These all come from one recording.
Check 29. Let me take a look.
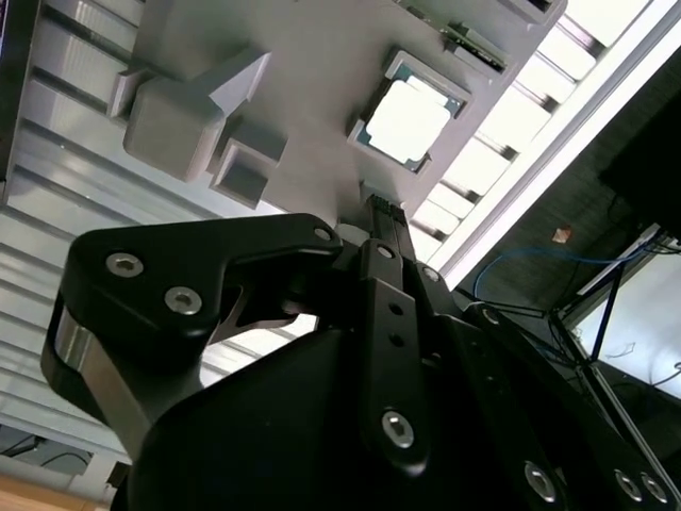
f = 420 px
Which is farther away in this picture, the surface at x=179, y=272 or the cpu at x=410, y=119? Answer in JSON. {"estimate": "cpu at x=410, y=119"}
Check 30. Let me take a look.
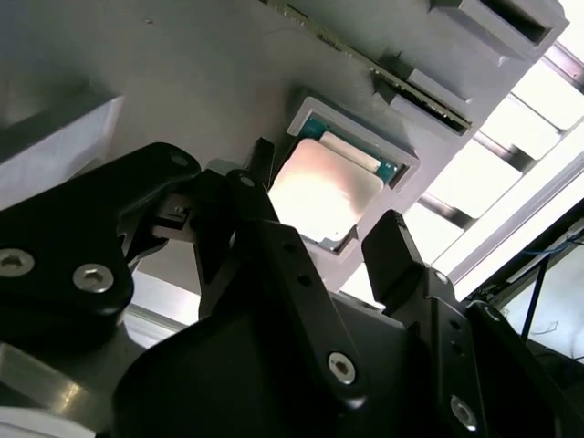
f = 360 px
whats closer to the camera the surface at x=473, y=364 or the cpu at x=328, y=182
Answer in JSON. {"estimate": "surface at x=473, y=364"}
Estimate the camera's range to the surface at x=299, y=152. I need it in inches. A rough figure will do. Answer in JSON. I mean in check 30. {"estimate_in": 6}
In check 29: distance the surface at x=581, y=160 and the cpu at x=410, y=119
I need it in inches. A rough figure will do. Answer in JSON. {"estimate_in": 44}
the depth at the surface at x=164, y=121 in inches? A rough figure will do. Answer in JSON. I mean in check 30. {"estimate_in": 6}
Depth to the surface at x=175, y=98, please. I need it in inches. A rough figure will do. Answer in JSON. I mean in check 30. {"estimate_in": 6}
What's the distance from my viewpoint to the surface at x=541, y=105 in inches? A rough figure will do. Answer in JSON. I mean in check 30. {"estimate_in": 6}
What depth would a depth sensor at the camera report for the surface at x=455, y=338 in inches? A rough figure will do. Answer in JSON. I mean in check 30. {"estimate_in": 3}
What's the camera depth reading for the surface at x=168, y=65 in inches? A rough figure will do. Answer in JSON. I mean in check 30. {"estimate_in": 6}
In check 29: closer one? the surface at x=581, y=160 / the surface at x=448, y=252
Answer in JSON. {"estimate": "surface at x=448, y=252"}
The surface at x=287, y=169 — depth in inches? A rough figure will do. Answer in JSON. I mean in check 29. {"estimate_in": 12}
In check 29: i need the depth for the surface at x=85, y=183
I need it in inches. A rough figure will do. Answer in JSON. {"estimate_in": 12}
